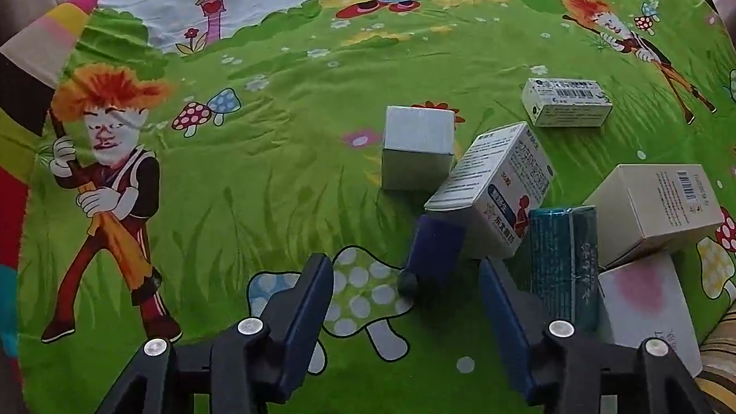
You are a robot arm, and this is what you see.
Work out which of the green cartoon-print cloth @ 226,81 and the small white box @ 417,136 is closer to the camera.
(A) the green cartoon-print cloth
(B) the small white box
B
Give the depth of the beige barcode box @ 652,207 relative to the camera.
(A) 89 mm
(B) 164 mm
B
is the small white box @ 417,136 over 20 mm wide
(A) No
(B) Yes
B
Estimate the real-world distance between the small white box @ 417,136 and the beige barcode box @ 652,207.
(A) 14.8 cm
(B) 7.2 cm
A
